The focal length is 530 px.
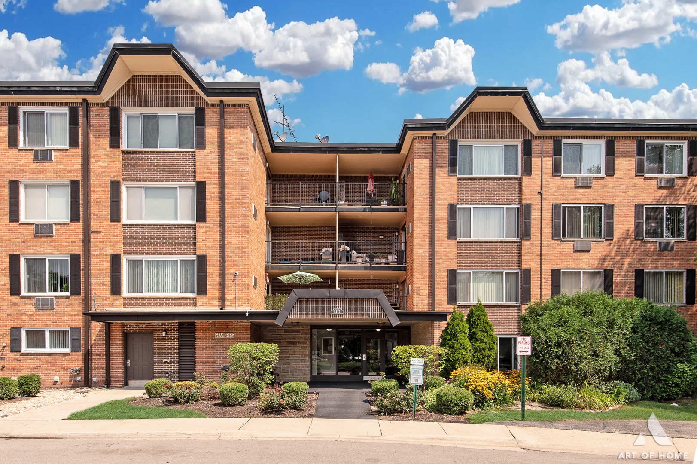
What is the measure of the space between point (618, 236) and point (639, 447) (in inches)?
434

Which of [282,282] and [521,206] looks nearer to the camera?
[521,206]

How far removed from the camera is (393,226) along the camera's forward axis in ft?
88.0

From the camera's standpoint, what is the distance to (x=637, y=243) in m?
21.0

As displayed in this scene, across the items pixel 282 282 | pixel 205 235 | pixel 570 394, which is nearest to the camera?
pixel 570 394

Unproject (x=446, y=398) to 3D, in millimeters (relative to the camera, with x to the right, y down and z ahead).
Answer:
(2750, 4685, 14789)

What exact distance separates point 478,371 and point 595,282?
7359 mm

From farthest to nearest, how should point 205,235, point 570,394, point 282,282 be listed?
point 282,282 → point 205,235 → point 570,394

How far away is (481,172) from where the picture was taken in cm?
2134

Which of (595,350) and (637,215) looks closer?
(595,350)

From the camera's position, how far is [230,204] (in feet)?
64.5

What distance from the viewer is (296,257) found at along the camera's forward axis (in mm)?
26156

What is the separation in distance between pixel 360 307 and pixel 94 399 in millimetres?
9217

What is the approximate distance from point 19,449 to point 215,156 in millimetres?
11486

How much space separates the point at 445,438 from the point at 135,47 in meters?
16.2

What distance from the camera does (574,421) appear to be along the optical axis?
46.9 feet

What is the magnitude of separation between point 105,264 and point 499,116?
16.3 m

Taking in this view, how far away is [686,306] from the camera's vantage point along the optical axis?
68.1 ft

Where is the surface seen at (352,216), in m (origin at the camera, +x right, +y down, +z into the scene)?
(0.20, -0.72, 24.84)

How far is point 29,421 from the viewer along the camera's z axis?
1384cm

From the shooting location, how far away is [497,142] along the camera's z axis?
21.3m

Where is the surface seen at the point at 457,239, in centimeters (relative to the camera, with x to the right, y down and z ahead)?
(434, 32, 2103)

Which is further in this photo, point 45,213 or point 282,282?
point 282,282
